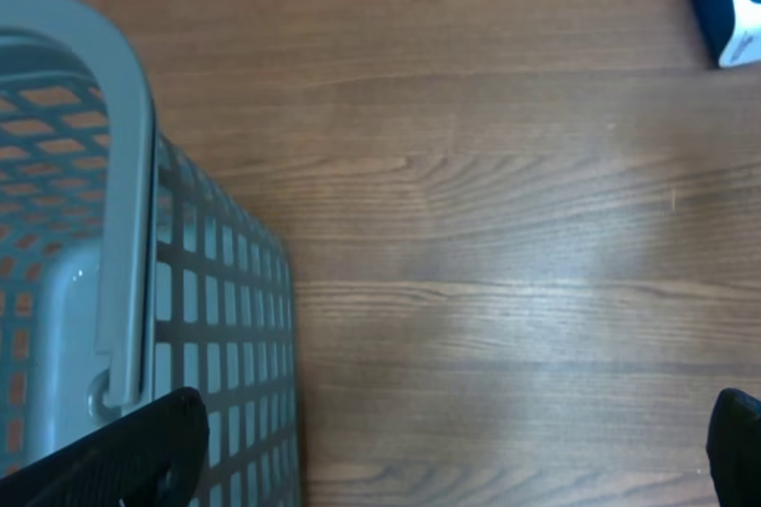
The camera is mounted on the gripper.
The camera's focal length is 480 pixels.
Question: Sideways move to line up with the grey basket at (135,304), please. No need to be exact.
Answer: 11 cm left.

Question: Would a 4 cm advance of the TCP along its approach vector fall short of the grey basket? Return a boolean.
Answer: True

